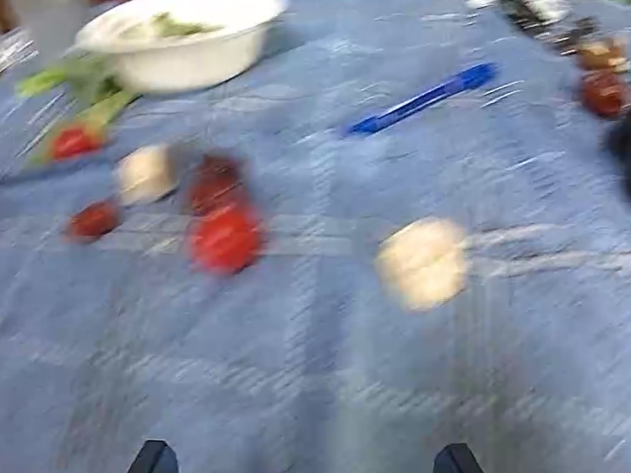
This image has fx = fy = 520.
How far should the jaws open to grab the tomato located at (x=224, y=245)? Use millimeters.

Close to 32 millimeters.

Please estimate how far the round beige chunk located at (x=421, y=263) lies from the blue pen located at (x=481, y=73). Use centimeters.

I'd say 20.7 centimeters.

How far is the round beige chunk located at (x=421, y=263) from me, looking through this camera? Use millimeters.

Close to 197 millimeters.

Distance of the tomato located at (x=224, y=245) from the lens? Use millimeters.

Maybe 222 millimeters.

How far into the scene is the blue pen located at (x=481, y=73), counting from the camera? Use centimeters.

Depth: 31.8 centimeters.

